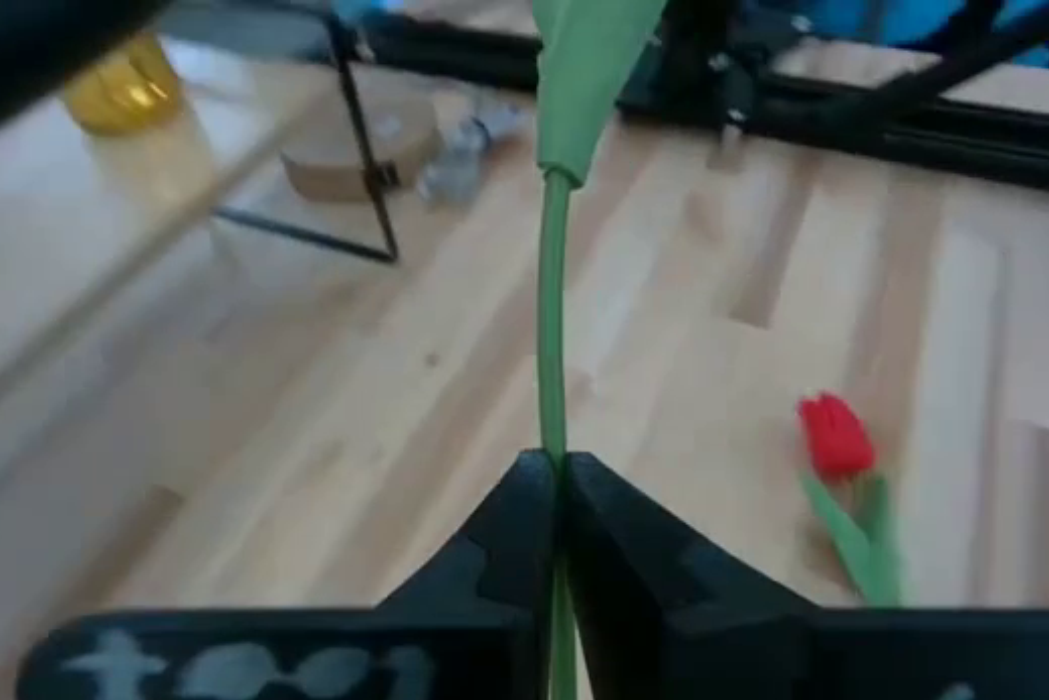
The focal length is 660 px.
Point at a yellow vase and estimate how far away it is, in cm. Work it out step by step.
Position in the image: (122, 97)
Endpoints: (75, 119), (171, 66)
Span in pixels = sqrt((171 - 75)**2 + (119 - 66)**2) = 110 px
Real span ~ 5.7 cm
Depth = focal length * real span / span in pixels = 660 * 5.7 / 110 = 34.2 cm
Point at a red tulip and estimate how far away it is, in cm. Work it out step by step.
Position in the image: (844, 456)
Endpoints: (821, 394), (849, 478)
Span in pixels = sqrt((849 - 821)**2 + (478 - 394)**2) = 89 px
Real span ~ 4.6 cm
Depth = focal length * real span / span in pixels = 660 * 4.6 / 89 = 34.1 cm
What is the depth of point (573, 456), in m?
0.102
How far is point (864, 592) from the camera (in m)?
0.312
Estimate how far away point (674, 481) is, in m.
0.358
